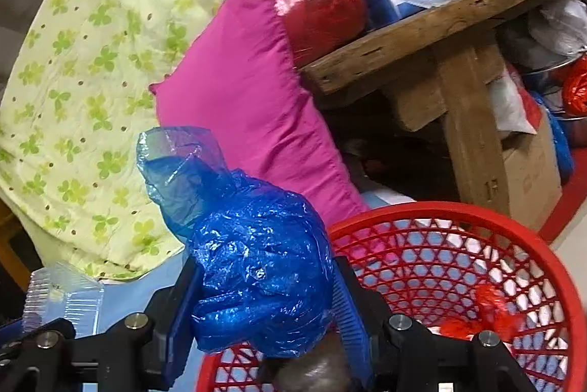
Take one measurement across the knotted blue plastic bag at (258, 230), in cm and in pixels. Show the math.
Actual size ≈ 5.1 cm
Endpoints: (191, 253), (315, 211)
Size in pixels = sqrt((315 - 191)^2 + (253 - 211)^2) = 131 px
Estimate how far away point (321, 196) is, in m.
0.34
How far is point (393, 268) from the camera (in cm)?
24.5
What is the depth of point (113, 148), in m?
1.06
